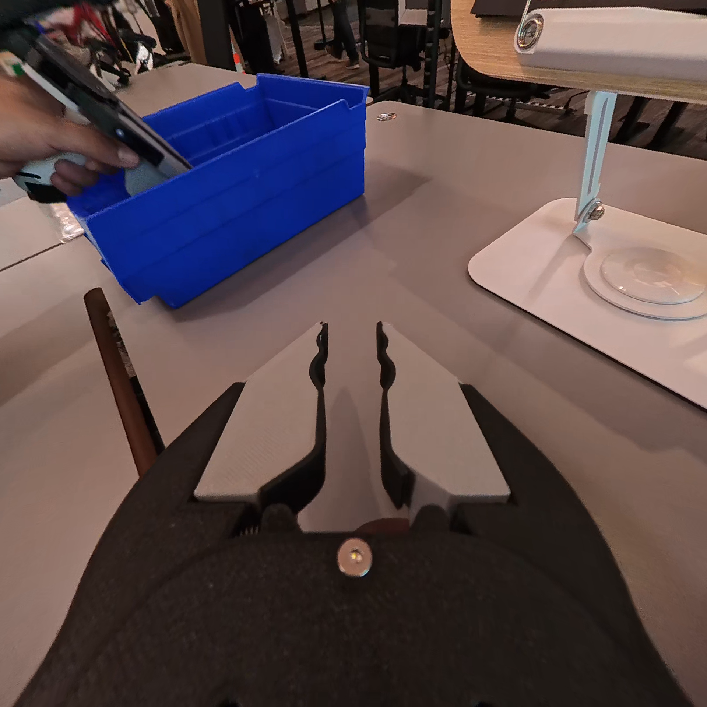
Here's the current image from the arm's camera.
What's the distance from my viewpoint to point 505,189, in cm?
About 33.7 cm
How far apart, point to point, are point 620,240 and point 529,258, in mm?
About 75 mm
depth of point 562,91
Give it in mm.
About 2336 mm
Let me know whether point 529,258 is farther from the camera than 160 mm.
Yep
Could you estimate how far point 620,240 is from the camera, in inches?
About 10.0 in
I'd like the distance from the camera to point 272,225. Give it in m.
About 0.310 m
